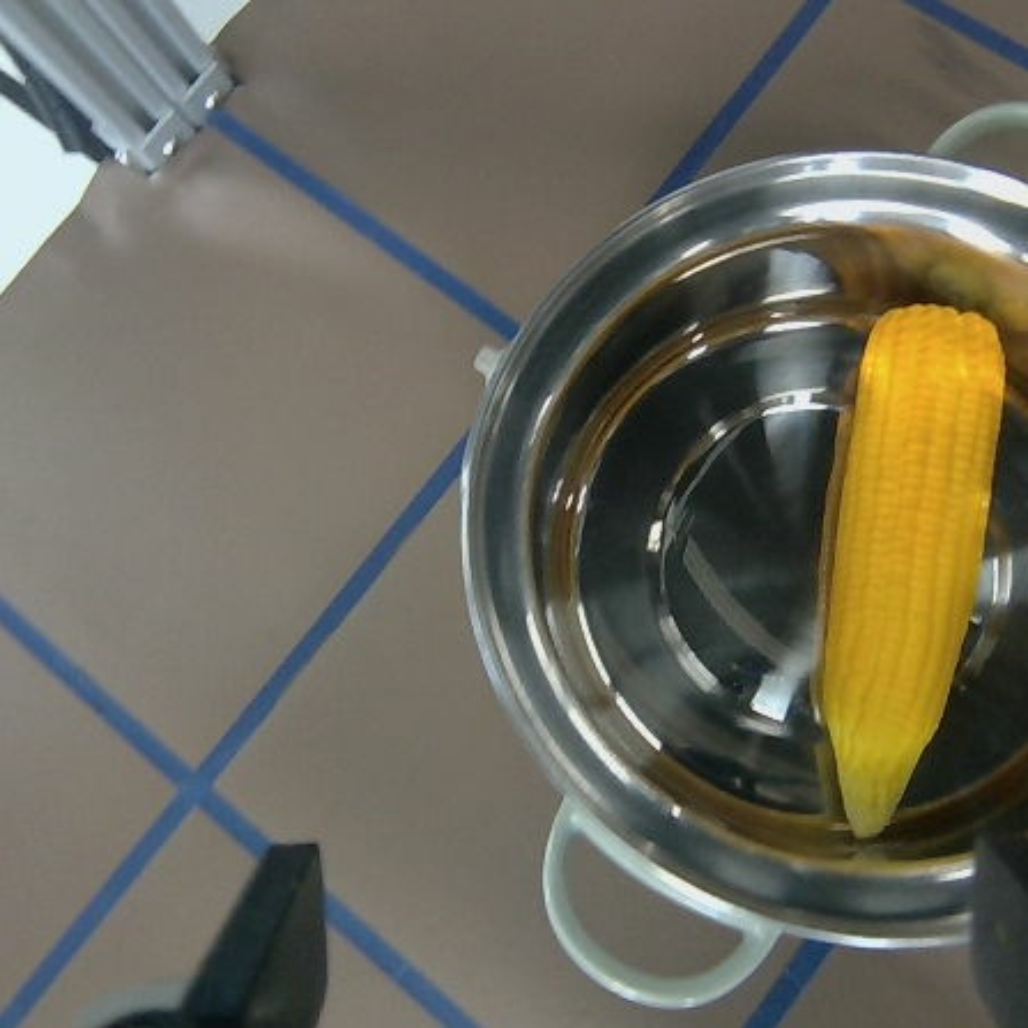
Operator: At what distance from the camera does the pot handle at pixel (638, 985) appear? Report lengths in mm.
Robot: 307mm
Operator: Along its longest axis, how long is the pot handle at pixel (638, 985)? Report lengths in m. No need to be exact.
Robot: 0.06m
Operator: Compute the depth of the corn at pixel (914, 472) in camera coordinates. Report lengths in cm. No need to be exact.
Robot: 36cm
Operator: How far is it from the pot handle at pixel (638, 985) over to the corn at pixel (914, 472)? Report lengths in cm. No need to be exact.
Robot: 18cm
